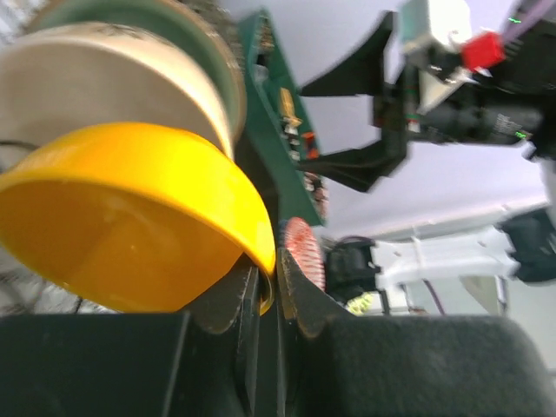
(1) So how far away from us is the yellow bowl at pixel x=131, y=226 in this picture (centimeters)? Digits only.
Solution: 17
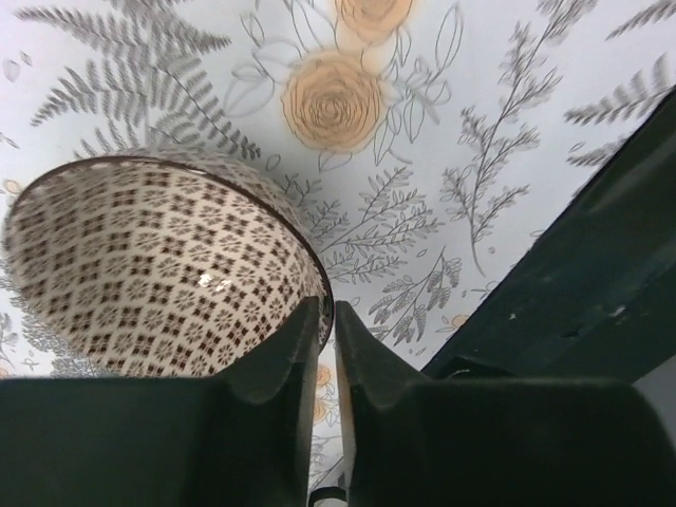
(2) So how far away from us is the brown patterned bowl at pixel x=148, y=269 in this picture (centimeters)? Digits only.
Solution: 20
